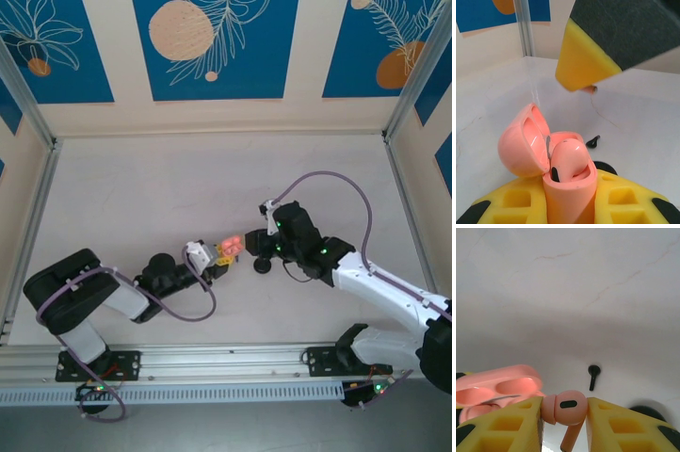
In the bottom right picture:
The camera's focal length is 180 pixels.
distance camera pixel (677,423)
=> roughly 19 centimetres
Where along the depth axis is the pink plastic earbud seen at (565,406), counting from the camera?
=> roughly 8 centimetres
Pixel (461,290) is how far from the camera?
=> roughly 41 centimetres
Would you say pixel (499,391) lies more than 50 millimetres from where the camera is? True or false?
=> true
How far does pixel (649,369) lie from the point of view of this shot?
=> roughly 22 centimetres
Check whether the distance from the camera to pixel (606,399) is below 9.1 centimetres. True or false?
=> false
